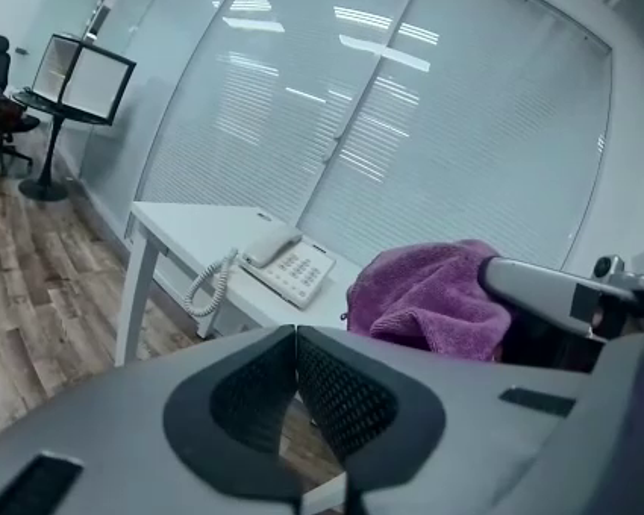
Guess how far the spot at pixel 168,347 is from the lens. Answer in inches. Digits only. 37.9
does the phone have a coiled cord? yes, a curly white cord hangs off the phone.
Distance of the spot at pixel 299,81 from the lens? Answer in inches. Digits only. 33.1
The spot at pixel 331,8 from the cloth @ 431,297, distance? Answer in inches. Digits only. 53.3
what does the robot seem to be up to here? probably wiping down a table
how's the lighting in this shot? cool and bluish, with ceiling light reflections on the glass
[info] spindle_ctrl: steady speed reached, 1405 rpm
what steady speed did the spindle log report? 1405 rpm
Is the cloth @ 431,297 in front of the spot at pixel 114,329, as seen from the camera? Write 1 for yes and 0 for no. 1
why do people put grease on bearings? it cuts down friction and wear so the parts turn smoothly.
